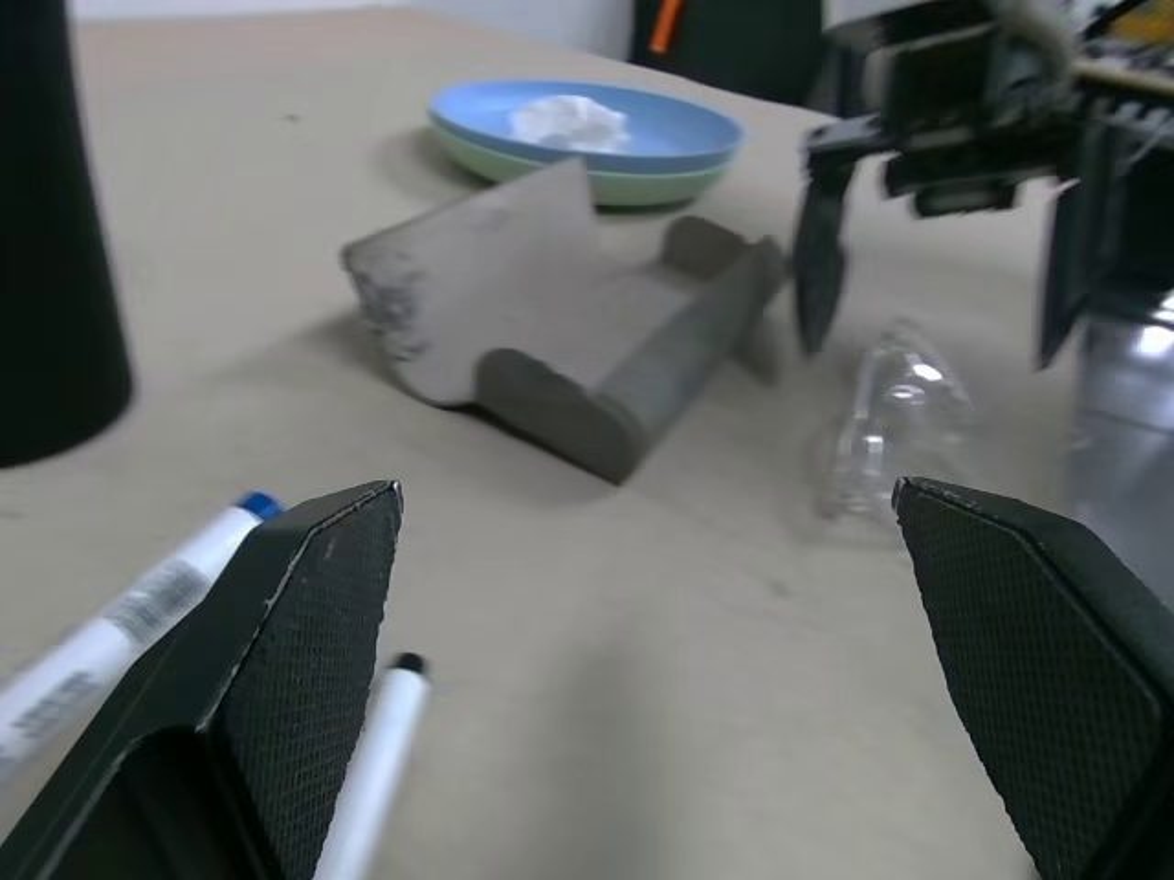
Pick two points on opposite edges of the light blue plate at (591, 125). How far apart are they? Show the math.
True size ≈ 17.7 cm
Edge pixels: (432, 103), (735, 146)
Size in pixels = sqrt((735 - 432)^2 + (146 - 103)^2) = 306 px
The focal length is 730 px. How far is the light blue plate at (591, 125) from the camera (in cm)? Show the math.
Depth = focal length * true size / size in pixels = 730 * 17.7 / 306 = 42.2 cm
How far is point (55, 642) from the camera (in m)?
0.15
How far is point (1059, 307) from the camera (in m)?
0.21
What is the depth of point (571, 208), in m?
0.31
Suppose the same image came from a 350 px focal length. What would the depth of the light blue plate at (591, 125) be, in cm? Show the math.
Depth = focal length * true size / size in pixels = 350 * 17.7 / 306 = 20.2 cm
